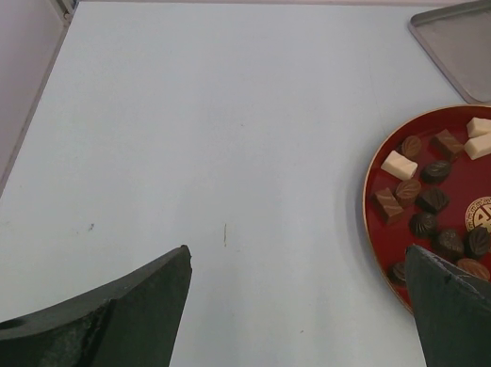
Imagine someone sliding the cream-white chocolate at (397, 164) over to the white cube at (481, 126). Right or left, in the image? right
Is the dark chocolate at (433, 199) located left or right of the gripper in the camera view? right
On screen, must the white cube at (481, 126) move down or up to reach the dark chocolate at (433, 199)? down
